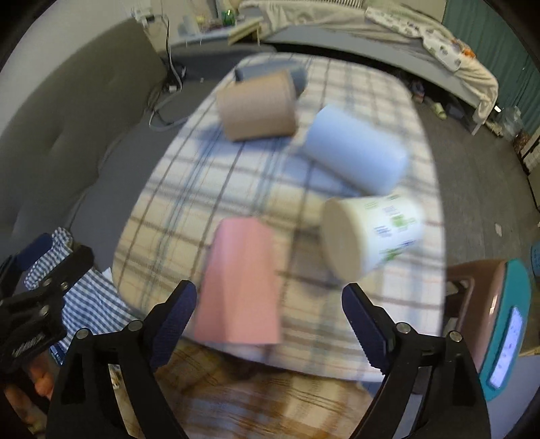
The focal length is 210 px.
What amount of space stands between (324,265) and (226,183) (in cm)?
14.3

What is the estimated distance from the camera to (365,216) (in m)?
0.14

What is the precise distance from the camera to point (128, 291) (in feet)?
0.63

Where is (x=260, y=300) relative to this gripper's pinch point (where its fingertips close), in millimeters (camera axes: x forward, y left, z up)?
(13, 7, -16)

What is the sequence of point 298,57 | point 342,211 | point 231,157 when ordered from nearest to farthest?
point 342,211 → point 231,157 → point 298,57

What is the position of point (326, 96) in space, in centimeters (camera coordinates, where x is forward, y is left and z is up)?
(30.3, -9.9, 22.8)

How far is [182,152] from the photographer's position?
0.877ft

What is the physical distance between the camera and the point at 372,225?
0.14 meters

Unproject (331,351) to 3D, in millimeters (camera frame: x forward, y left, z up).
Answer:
(161, -57, -114)

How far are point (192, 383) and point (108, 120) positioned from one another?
0.85 meters

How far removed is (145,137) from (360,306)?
78.5cm

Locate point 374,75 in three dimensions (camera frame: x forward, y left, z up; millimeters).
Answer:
(344, -245, 354)

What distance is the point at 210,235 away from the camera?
21.4 centimetres

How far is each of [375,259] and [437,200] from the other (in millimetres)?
175

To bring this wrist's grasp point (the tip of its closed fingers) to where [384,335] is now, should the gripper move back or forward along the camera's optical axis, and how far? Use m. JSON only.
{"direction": "back", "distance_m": 0.065}

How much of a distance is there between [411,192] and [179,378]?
0.34 metres

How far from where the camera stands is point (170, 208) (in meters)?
0.23

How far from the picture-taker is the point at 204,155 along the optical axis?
0.857 ft

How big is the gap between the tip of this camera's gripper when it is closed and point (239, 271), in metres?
0.03

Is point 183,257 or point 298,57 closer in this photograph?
point 183,257

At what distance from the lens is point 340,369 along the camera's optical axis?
0.498 ft

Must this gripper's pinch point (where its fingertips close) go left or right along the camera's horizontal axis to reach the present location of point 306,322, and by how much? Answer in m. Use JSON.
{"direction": "right", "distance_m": 0.033}

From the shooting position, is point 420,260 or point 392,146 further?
point 420,260

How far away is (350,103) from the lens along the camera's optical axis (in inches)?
11.52

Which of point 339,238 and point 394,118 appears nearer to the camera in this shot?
point 339,238

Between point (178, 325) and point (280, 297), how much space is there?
4.56 inches

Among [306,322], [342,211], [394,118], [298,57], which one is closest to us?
[342,211]
